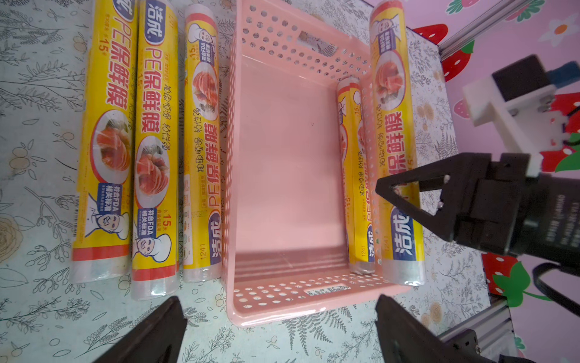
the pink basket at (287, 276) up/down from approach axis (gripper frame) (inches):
down 5
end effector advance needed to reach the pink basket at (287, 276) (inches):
5
